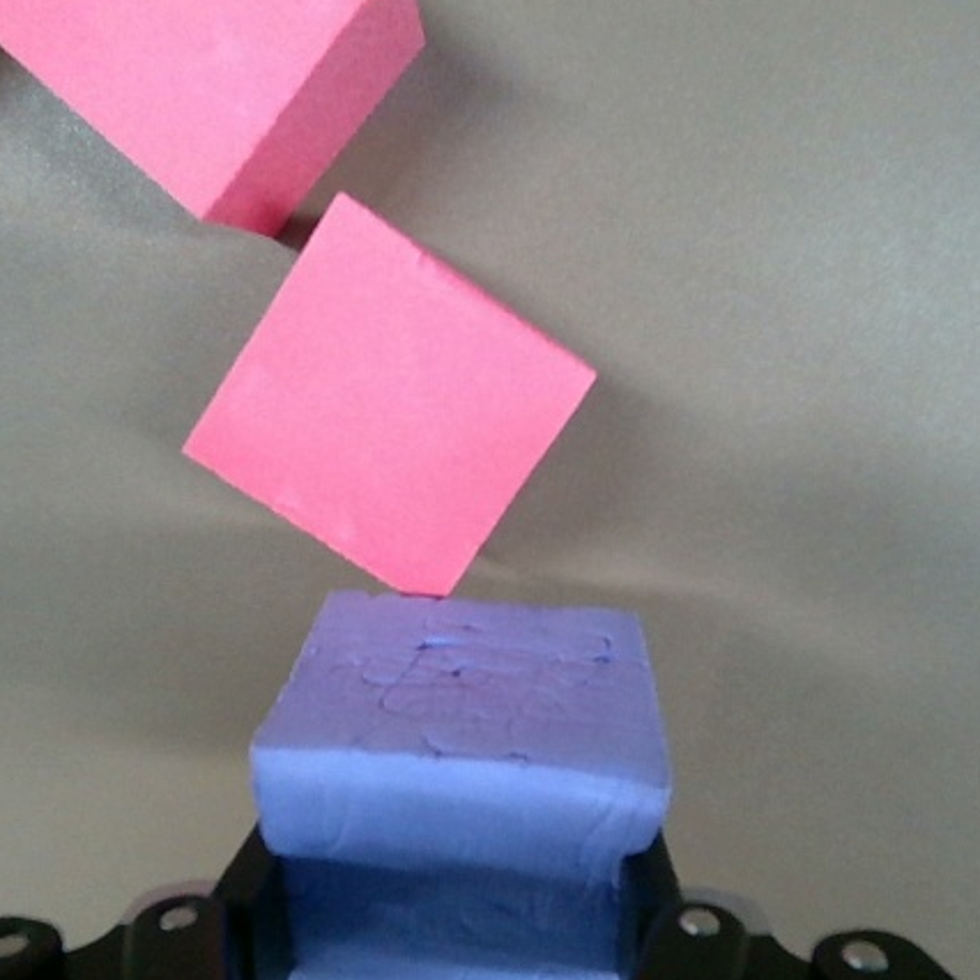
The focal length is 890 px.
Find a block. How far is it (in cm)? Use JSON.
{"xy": [389, 406], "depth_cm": 17.5}
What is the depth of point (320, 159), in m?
0.21
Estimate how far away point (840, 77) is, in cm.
21.6
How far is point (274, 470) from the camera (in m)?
0.18
